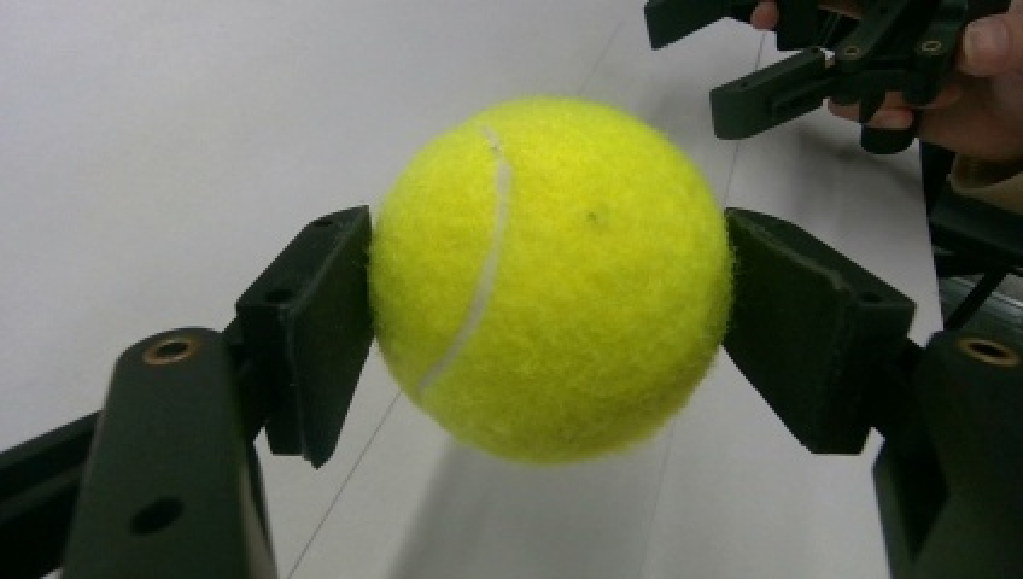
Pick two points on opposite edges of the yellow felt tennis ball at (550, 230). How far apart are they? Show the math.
True span ≈ 5.3 cm
Opposite edges: (550, 97), (550, 461)
Span in the image = 461 − 97 = 364 px
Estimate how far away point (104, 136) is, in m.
0.22
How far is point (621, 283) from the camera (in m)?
0.06
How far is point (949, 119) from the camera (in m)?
0.27
